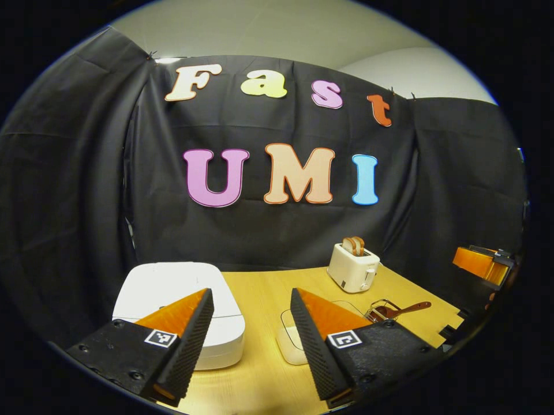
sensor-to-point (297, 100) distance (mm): 735
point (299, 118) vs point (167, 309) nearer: point (167, 309)
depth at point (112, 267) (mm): 515
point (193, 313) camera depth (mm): 92
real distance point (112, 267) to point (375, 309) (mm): 976
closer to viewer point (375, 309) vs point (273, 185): point (375, 309)
